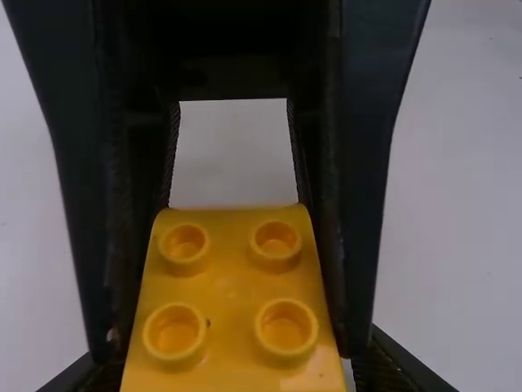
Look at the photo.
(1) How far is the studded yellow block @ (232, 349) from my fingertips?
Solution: About 4.4 centimetres
